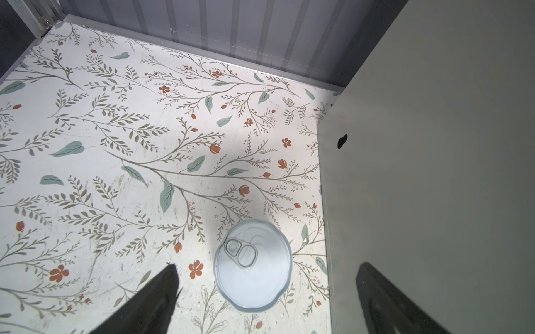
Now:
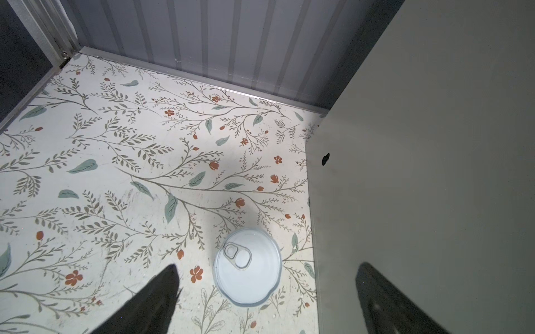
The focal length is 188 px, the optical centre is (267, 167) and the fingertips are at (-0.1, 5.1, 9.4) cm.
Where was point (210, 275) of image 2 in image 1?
[211, 271]
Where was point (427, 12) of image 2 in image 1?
out of view
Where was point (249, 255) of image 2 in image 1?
[254, 253]
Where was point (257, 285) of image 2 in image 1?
[263, 286]
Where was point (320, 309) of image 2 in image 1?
[333, 307]
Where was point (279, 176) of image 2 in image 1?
[287, 161]
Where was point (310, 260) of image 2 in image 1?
[322, 254]
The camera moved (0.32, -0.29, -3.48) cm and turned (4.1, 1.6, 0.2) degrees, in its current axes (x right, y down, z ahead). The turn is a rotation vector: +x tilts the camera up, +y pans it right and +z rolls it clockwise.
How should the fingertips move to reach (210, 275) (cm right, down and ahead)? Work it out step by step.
In image 1: (211, 271)
Lens distortion: small
Corrected for the turn = (211, 271) rotated by (-4.1, -1.6, -0.2) degrees = (203, 291)
Parallax in y = 291 − 275 = 16 px
Pixels from centre = 291 − 167 = 124 px
Depth = (focal length × move down − pixels from centre × move ahead) ÷ parallax = (188 × (-0.29) − 124 × (-3.48)) ÷ 16 = (-54.52 − (-431.52)) ÷ 16 = 377 ÷ 16 = 23.6 cm
Right of the camera ≈ -7.2 cm
Down from the camera ≈ 12.8 cm
Offset = (right, down, depth) − fingertips = (-7.2, 12.8, 23.6) − (-0.1, 5.1, 9.4) = (-7.1, 7.7, 14.2) cm
If I closed now, would that point be between the fingertips? no
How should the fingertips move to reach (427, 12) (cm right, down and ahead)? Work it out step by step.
In image 1: out of view, so can't triangulate
Depth ≈ 16.3 cm
Right of the camera ≈ 13.9 cm
Down from the camera ≈ -12.6 cm
Offset = (right, down, depth) − fingertips = (13.9, -12.6, 16.3) − (-0.1, 5.1, 9.4) = (14.0, -17.7, 6.9) cm
If I closed now, would that point be between the fingertips? no
